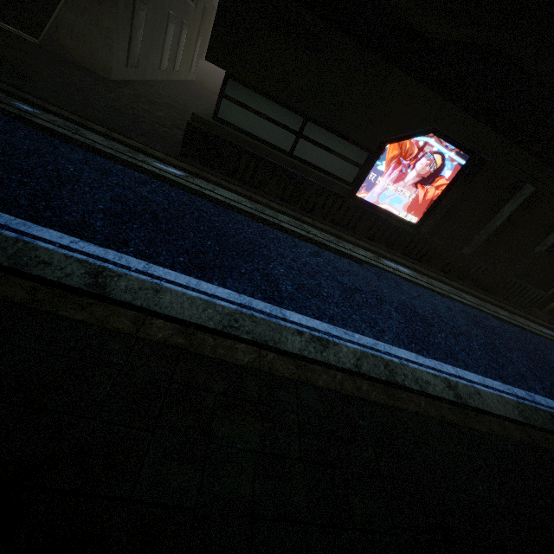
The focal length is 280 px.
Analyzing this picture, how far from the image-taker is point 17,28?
863 cm

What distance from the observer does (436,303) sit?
6559 millimetres

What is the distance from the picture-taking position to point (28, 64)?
6.99m

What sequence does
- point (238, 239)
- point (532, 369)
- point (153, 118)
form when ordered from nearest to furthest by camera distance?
1. point (238, 239)
2. point (532, 369)
3. point (153, 118)

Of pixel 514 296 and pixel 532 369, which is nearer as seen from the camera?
pixel 532 369

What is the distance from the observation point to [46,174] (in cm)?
392

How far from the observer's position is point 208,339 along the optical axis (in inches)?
114

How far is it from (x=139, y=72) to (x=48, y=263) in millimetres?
11990

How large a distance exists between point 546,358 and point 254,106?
368 inches

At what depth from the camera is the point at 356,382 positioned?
337cm

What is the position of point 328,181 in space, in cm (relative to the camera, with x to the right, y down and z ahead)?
(130, -242, 701)

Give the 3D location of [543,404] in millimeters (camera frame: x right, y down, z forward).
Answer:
(4797, 2301, 4992)

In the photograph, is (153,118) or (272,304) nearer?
(272,304)

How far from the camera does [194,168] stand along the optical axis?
21.2 feet

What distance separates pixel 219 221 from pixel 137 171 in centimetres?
182

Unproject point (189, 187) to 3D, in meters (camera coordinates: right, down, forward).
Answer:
(-1.78, -1.81, 5.61)

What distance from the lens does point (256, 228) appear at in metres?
5.51

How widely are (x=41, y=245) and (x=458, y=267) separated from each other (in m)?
9.78

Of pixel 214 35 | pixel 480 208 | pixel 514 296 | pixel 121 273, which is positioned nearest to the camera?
pixel 121 273

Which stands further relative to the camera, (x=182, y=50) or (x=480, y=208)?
(x=182, y=50)

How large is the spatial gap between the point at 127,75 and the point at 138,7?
2.07m

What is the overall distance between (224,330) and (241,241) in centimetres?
205

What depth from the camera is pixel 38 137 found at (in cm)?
461
